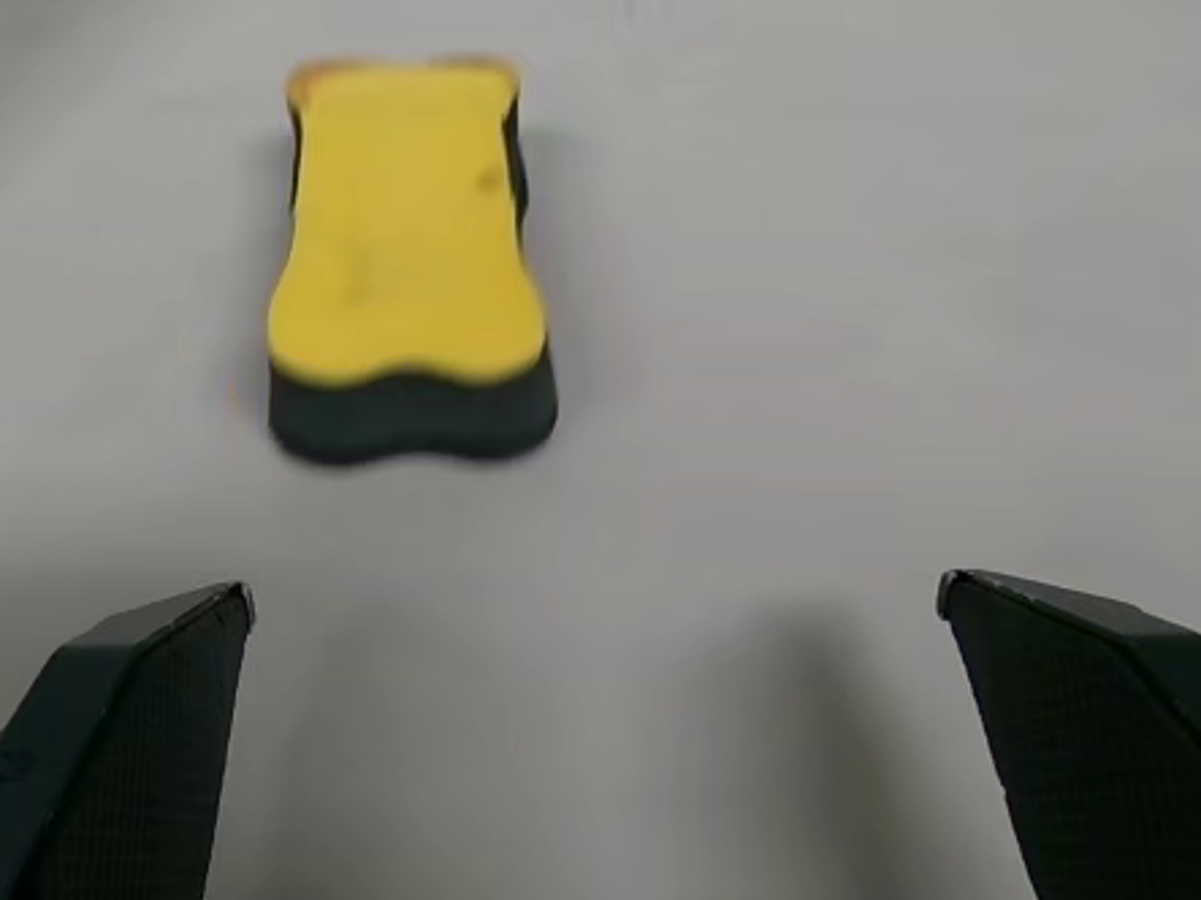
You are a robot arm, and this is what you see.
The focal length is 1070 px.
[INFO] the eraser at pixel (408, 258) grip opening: 3 cm
